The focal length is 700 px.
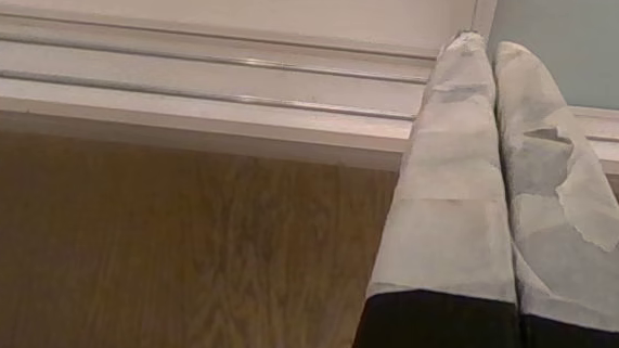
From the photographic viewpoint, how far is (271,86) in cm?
69.3

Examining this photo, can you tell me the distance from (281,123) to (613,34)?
320 mm

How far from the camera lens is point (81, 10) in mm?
735

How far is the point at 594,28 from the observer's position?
55.5 cm

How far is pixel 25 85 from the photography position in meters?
0.730

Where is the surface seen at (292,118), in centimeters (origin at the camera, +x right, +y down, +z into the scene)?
(-1.5, -5.4, 69.1)

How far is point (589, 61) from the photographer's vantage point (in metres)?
0.608

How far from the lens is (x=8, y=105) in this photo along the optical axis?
734mm

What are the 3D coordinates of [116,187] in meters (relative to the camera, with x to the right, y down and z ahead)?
(-0.187, 0.010, 0.736)

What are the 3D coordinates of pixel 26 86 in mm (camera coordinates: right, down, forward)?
(-272, -88, 728)

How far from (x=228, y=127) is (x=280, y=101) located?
5.7 cm

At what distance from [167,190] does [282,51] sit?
0.178 meters

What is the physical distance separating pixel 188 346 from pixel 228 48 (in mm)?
282

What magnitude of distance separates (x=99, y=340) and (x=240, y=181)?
0.618 ft

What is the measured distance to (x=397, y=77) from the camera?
2.254ft

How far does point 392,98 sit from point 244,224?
7.46 inches

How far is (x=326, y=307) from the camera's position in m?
0.674

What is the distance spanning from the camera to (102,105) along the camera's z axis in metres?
0.711
